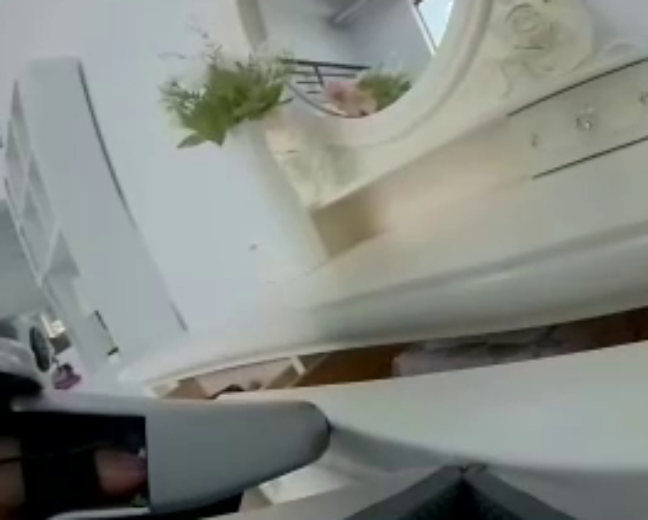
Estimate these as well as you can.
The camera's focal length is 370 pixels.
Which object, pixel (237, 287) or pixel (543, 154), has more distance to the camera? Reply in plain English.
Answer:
Checking pixel (237, 287) against pixel (543, 154), the farther from the camera turns out to be pixel (237, 287).
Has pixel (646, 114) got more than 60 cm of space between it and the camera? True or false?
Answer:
false
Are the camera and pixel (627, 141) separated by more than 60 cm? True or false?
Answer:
false
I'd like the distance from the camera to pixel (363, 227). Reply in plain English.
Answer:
The camera is separated from pixel (363, 227) by 63.3 cm.
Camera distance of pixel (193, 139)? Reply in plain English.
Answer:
The distance between the lens and pixel (193, 139) is 56.6 cm.
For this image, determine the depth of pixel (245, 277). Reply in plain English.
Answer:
Pixel (245, 277) is at a depth of 102.7 cm.
